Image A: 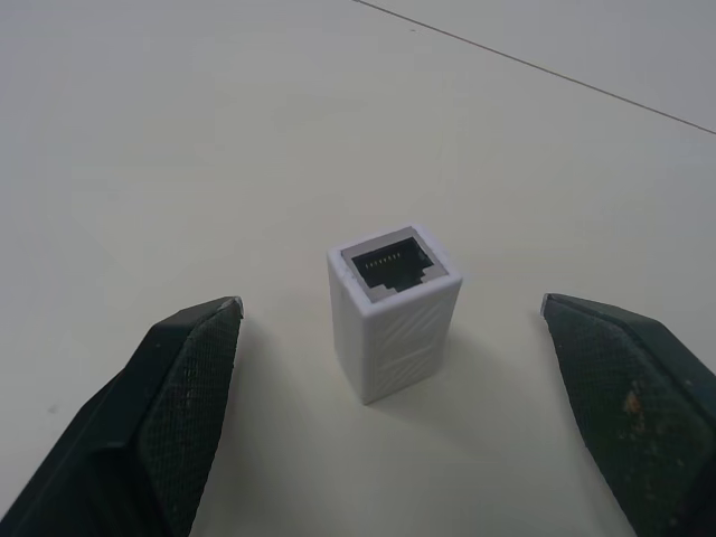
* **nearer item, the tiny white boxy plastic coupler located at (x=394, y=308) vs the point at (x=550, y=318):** The tiny white boxy plastic coupler located at (x=394, y=308).
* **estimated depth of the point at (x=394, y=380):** 9 cm.
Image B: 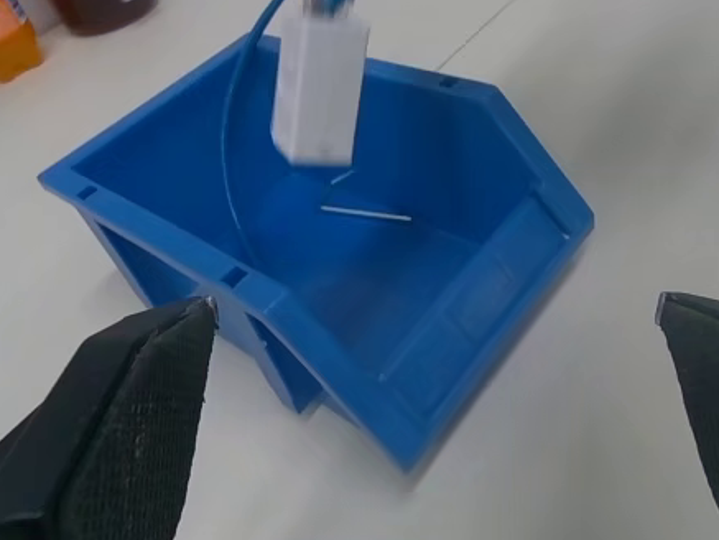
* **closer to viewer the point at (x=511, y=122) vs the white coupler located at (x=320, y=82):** The white coupler located at (x=320, y=82).
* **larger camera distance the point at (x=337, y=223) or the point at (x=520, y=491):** The point at (x=337, y=223).
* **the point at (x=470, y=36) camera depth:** 42 cm.
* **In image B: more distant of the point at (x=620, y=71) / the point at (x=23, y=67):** The point at (x=23, y=67).
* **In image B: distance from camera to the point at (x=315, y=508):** 21 cm.
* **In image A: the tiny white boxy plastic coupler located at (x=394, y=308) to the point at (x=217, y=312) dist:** 3 cm.
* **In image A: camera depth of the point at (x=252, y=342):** 11 cm.
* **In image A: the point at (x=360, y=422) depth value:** 10 cm.
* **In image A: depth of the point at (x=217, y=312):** 9 cm.
